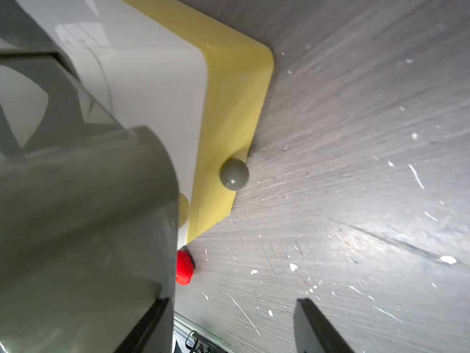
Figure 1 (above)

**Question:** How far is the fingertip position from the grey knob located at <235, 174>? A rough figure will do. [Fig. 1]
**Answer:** 5 inches.

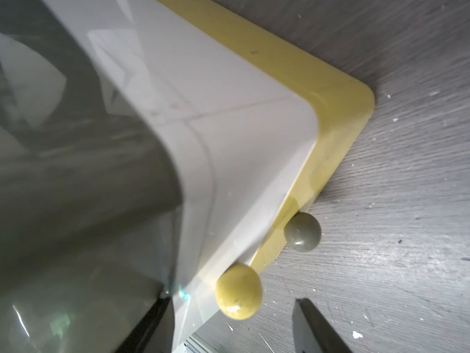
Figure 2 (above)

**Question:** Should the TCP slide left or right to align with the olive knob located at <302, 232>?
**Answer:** Right.

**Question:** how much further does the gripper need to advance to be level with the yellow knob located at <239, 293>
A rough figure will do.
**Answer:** 1 inch.

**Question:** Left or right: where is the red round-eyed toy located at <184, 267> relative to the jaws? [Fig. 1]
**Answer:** Left.

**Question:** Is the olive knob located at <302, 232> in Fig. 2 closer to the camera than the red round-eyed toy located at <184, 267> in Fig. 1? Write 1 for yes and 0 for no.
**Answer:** 1

